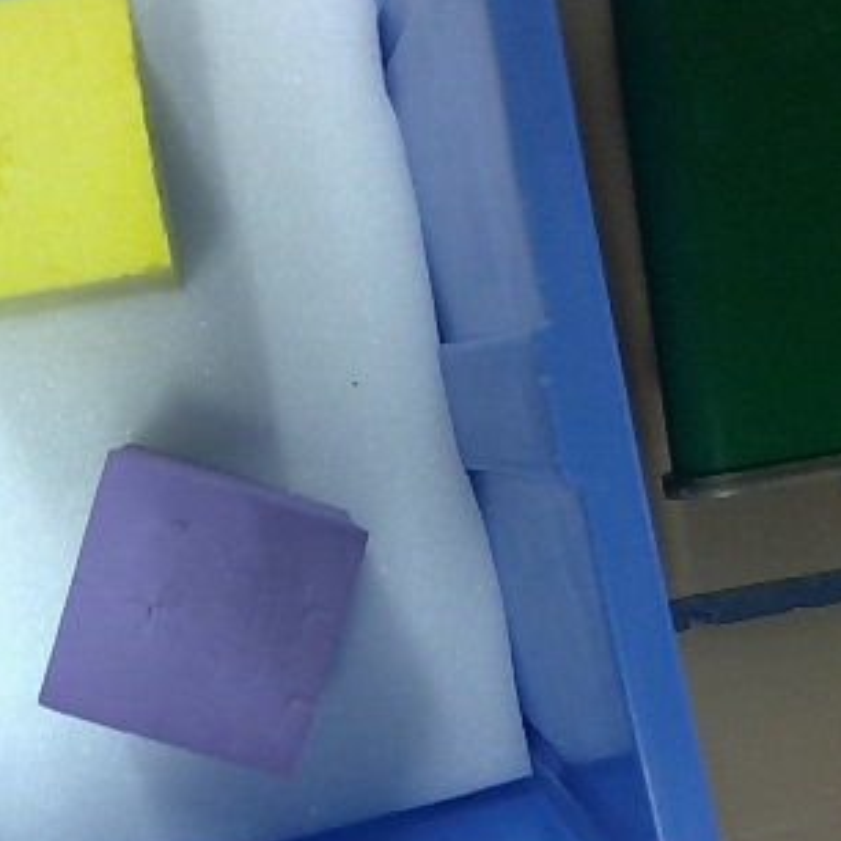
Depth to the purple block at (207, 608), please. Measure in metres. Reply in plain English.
From the viewpoint of this photo, the purple block at (207, 608) is 0.280 m away.
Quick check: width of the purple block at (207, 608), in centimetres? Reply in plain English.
The true width of the purple block at (207, 608) is 6.0 cm.
